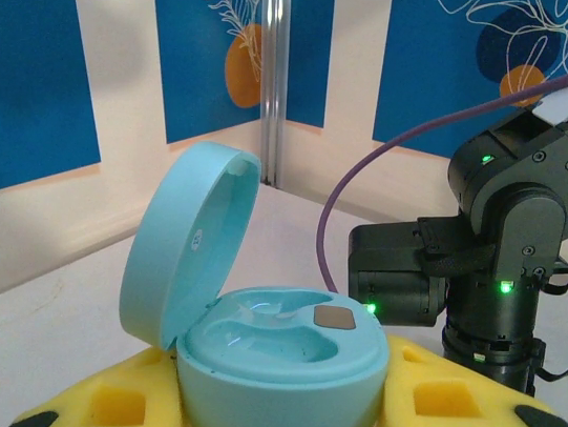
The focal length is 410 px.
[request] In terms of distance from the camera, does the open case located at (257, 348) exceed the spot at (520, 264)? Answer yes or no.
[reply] no
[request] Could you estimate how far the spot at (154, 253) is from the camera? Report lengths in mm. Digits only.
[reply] 70
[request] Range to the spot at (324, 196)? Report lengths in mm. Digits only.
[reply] 909
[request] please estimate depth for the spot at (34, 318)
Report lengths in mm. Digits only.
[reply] 498
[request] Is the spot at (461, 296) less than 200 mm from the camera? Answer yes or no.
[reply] no
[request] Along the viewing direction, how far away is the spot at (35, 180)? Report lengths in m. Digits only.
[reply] 0.558
